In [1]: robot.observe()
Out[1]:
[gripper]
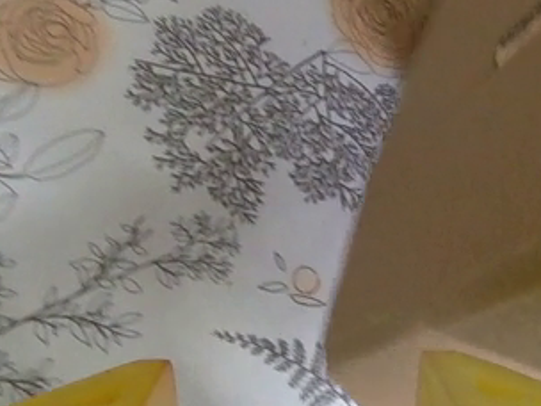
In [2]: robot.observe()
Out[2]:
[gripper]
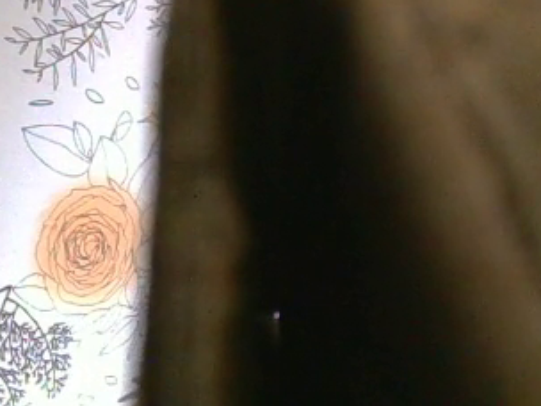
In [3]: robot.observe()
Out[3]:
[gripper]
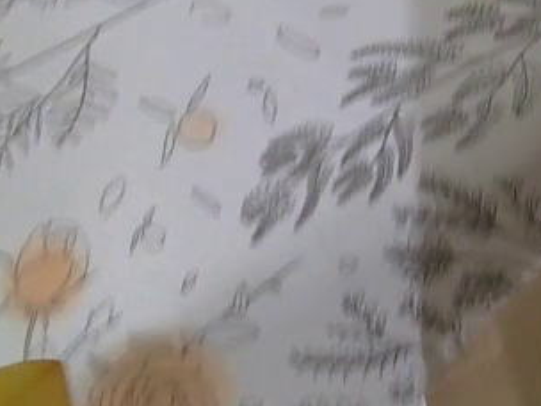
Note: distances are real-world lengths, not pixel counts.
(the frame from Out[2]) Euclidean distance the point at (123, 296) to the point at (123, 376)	0.03 meters.
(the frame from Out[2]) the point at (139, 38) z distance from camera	0.23 meters.
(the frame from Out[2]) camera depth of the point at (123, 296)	0.24 meters.
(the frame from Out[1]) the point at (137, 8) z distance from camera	0.18 meters.
